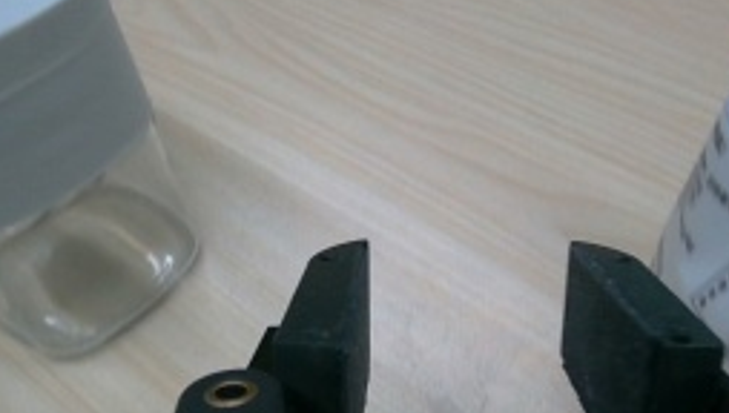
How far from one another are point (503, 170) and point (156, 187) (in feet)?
0.476

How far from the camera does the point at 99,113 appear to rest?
172 millimetres

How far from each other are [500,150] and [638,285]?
199 millimetres

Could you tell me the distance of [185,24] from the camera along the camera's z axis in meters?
0.349

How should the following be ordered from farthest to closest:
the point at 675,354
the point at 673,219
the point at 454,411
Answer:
the point at 454,411 → the point at 673,219 → the point at 675,354

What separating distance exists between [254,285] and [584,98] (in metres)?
0.183

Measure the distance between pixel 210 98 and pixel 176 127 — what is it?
2.4 cm

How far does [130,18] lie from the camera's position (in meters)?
0.353

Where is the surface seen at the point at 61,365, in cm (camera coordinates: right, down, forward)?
(-10.2, 5.4, 21.7)

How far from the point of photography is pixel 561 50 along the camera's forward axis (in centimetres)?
32.9

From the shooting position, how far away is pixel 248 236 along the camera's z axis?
251mm

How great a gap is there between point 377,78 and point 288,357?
0.838ft

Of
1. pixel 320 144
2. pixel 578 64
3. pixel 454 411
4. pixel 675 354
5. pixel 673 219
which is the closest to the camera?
pixel 675 354

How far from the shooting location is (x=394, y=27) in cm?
34.4

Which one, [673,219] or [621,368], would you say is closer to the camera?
[621,368]

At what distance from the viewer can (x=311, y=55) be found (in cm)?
32.8

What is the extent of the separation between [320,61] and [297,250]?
12.1 cm

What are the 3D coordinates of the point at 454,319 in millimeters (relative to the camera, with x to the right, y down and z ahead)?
(33, 41, 223)

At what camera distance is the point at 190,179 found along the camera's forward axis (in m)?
0.273

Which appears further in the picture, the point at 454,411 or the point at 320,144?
the point at 320,144

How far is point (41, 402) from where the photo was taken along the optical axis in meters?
0.208

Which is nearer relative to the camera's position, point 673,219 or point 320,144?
point 673,219

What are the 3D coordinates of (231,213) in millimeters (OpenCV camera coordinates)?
(-54, 3, 260)
